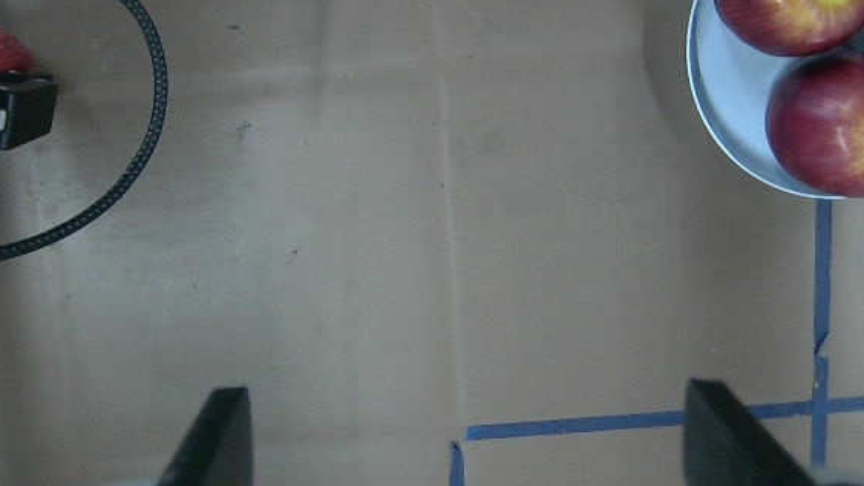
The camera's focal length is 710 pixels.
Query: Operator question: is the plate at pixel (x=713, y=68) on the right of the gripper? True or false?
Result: True.
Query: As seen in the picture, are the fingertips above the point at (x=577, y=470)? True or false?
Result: True.
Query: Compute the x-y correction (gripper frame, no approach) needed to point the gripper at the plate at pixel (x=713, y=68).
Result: 0.164 meters to the right, 0.073 meters up.
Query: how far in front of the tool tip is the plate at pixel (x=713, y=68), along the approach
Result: Roughly 0.267 meters.
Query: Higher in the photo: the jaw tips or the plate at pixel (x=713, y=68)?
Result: The plate at pixel (x=713, y=68).
